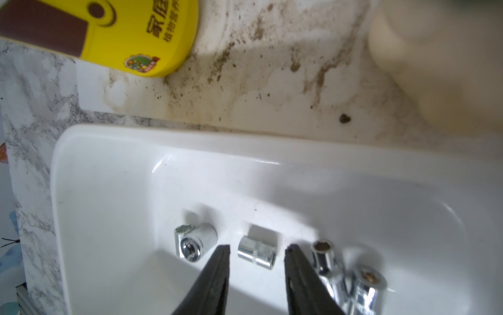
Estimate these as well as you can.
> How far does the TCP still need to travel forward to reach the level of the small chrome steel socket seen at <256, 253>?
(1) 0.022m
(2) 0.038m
1
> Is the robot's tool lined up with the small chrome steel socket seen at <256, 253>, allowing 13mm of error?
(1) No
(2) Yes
1
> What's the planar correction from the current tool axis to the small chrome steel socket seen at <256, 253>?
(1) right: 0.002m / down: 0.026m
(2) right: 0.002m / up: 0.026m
1
